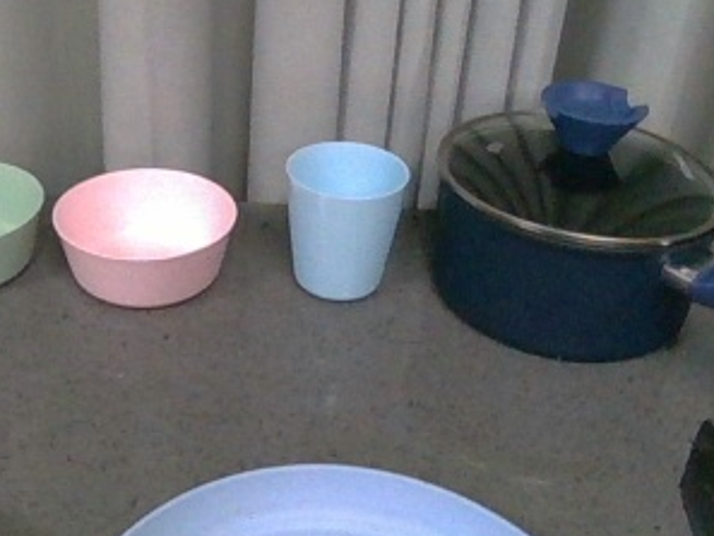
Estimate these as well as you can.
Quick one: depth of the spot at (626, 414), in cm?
The spot at (626, 414) sits about 54.1 centimetres away.
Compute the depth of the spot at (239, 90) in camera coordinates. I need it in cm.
Its depth is about 67.9 centimetres.
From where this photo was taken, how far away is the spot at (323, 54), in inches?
Looks like 24.9 inches.
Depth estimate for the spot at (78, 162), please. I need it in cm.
Around 68.9 centimetres.
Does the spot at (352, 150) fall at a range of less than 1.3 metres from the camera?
yes
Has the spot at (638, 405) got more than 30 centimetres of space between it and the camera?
yes
